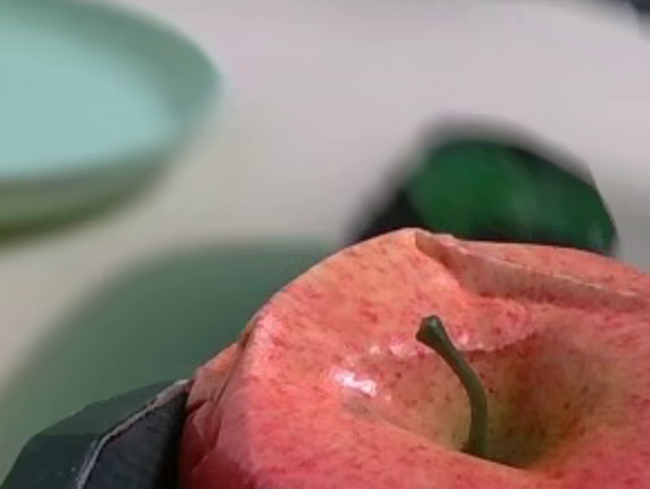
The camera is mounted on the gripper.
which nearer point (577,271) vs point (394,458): point (394,458)
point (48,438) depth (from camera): 7.4 centimeters
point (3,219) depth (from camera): 24.1 centimeters
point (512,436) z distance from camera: 9.2 centimeters
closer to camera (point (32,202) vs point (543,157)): point (543,157)
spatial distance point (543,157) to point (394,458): 12.1 centimeters
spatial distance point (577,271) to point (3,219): 17.9 centimeters
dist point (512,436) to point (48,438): 4.7 centimeters
